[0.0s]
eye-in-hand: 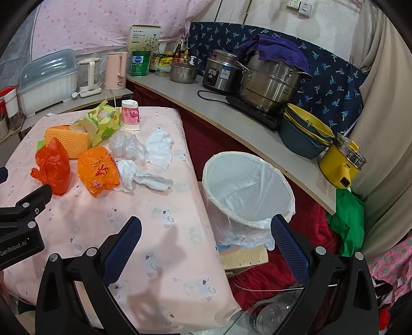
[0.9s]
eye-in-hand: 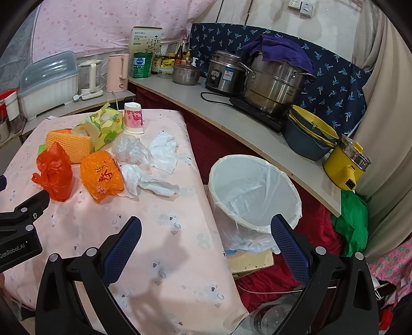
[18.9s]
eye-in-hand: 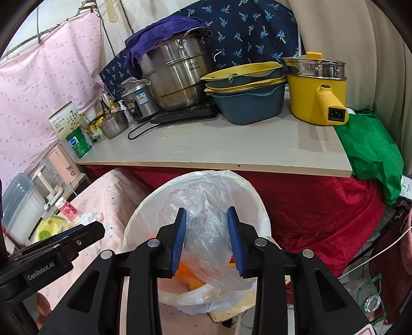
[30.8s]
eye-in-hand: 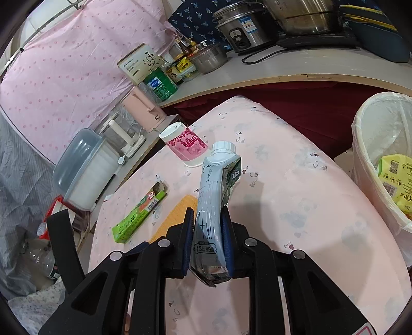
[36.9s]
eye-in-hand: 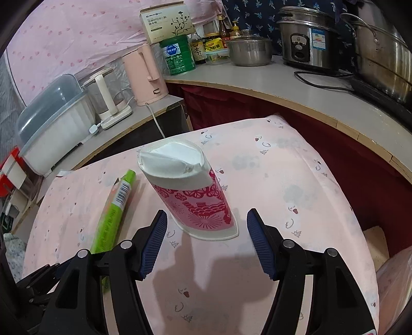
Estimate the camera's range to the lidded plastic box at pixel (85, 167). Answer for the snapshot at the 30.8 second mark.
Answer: 592 mm
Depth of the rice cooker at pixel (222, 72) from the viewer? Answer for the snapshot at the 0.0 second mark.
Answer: 750 mm
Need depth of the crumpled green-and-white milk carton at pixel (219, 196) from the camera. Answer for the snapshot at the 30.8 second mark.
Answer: 115 mm
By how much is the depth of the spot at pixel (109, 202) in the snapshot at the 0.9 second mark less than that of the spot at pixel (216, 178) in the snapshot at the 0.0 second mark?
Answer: 211 mm
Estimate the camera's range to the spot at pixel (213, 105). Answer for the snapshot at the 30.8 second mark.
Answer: 596 mm
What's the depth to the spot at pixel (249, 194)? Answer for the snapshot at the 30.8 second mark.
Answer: 200 mm
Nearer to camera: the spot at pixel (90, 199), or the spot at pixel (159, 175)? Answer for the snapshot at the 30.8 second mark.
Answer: the spot at pixel (159, 175)
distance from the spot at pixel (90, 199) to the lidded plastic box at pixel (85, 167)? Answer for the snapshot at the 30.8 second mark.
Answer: 171 mm
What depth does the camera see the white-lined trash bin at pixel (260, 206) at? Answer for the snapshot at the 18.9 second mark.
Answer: 213 mm
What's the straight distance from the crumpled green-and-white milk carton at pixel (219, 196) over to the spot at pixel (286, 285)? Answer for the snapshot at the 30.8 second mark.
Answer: 76 mm
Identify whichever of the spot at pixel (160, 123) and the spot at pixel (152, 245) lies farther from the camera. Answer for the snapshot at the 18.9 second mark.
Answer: the spot at pixel (160, 123)
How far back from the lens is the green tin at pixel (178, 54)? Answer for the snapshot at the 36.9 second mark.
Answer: 527 mm
